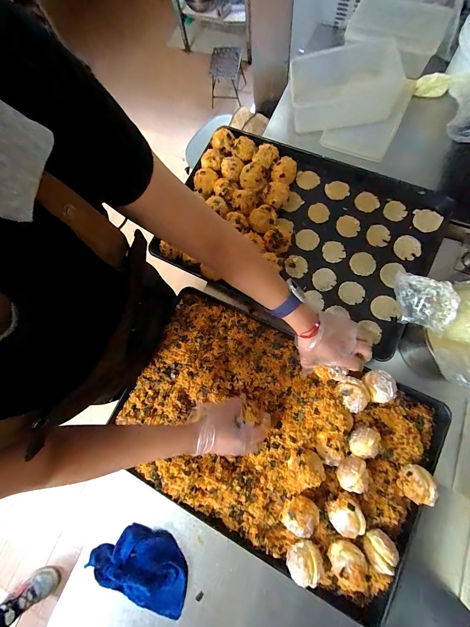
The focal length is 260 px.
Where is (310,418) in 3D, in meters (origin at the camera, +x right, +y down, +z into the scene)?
(0.142, 0.199, 0.499)

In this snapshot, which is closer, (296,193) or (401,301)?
(401,301)

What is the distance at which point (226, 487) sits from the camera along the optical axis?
19.38 inches

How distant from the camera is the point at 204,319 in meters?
0.58

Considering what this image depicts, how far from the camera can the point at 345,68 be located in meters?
0.72

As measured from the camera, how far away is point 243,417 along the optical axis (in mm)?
465

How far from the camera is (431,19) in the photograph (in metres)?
0.65

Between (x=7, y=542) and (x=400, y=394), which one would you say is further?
(x=7, y=542)

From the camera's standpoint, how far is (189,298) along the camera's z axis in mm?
618

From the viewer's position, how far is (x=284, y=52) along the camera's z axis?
2.877 feet

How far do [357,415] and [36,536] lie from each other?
6.047 ft

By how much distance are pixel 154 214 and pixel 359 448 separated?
503mm

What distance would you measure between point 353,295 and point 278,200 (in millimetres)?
280

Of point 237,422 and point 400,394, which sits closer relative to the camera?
point 237,422

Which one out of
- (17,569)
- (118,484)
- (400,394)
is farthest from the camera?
(118,484)

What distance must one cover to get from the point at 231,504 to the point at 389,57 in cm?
109.2

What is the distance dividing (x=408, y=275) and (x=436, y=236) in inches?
6.76

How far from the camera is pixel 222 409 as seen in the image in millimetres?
462

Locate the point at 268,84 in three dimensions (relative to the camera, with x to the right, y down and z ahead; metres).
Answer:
(0.132, -0.897, 1.036)

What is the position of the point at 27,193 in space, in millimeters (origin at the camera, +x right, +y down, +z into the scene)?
(-128, -74, 163)

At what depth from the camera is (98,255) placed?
242mm

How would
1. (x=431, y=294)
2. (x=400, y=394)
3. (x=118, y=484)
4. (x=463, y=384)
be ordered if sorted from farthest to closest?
1. (x=118, y=484)
2. (x=400, y=394)
3. (x=431, y=294)
4. (x=463, y=384)

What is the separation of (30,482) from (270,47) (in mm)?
1326
